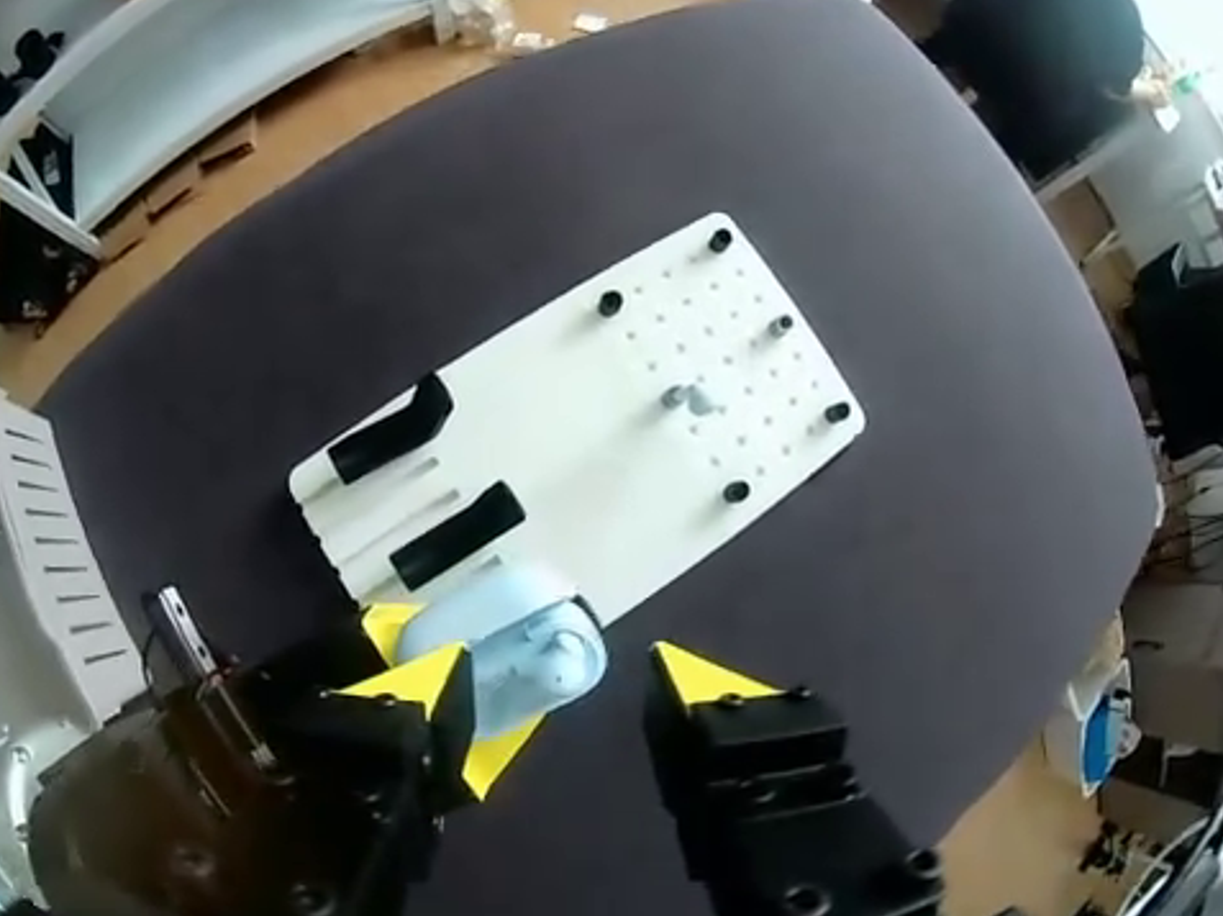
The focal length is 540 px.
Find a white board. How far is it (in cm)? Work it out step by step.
Position in the image: (616, 475)
Endpoints: (497, 333), (663, 587)
Size in pixels = sqrt((663 - 497)^2 + (587 - 333)^2) = 303 px
Actual size: about 16.0 cm
Distance from the camera = focal length * actual size / size in pixels = 540 * 16.0 / 303 = 28.5 cm
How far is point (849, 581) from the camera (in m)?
0.291
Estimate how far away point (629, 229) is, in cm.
30.2
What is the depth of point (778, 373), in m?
0.293
